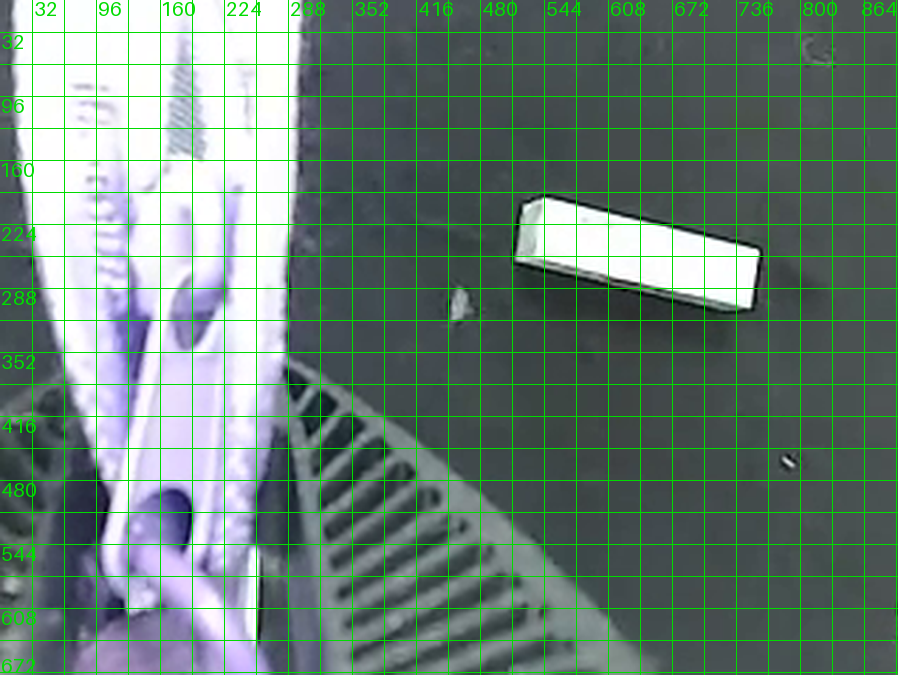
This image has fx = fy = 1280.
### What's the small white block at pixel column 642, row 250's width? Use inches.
0.8 inches

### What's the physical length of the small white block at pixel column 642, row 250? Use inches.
2.5 inches

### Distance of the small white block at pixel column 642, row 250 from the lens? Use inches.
12.7 inches

